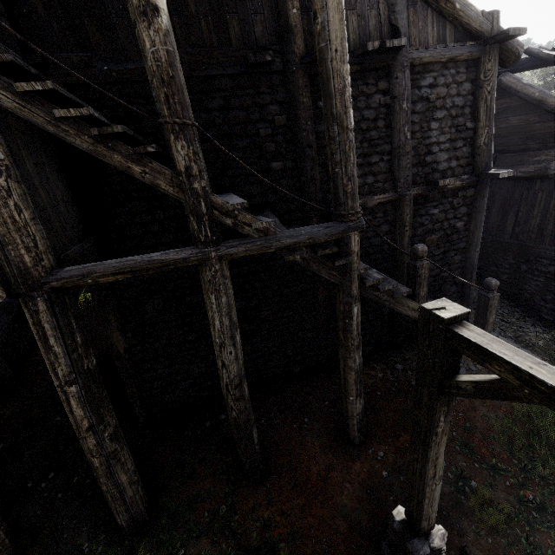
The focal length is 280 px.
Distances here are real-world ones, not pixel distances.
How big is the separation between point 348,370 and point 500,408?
14.7 feet

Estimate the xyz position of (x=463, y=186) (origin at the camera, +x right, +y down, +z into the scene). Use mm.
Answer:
(4978, -2425, 7426)

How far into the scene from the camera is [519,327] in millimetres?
9031

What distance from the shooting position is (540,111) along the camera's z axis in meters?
8.54

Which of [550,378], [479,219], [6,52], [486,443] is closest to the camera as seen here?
[550,378]

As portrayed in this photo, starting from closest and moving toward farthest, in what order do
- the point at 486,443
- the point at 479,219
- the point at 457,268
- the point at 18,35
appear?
the point at 18,35 < the point at 486,443 < the point at 479,219 < the point at 457,268

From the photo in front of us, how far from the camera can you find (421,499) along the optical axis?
355 cm

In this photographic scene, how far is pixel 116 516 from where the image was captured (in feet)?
16.6

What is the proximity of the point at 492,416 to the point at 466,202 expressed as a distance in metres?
5.52

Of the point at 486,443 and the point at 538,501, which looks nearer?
the point at 538,501

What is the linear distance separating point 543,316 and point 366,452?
7.73 metres

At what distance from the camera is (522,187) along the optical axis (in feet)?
30.7

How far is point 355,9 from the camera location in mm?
5578

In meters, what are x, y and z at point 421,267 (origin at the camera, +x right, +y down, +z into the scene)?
(2.74, -0.19, 5.29)

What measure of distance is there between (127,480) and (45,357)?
278 centimetres

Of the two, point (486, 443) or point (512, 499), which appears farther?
point (486, 443)

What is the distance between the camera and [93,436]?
14.6ft

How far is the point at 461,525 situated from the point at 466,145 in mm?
8277

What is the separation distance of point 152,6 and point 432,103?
6.24 metres

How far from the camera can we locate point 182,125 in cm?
350

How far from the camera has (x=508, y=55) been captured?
259 inches

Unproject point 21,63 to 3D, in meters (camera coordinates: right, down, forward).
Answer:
(-2.82, -2.36, 3.06)

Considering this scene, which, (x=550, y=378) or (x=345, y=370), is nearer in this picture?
(x=550, y=378)
